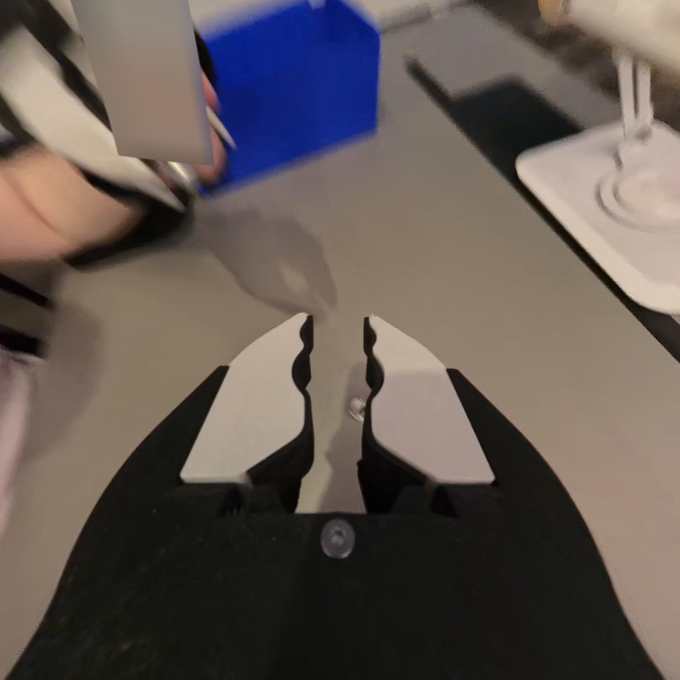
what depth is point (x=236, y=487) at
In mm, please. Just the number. 61
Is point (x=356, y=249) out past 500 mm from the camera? No
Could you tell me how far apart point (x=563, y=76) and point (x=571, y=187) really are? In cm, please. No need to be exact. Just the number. 23
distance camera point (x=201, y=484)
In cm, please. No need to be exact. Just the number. 6
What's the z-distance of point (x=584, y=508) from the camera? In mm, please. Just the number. 190
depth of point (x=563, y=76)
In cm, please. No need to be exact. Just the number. 40
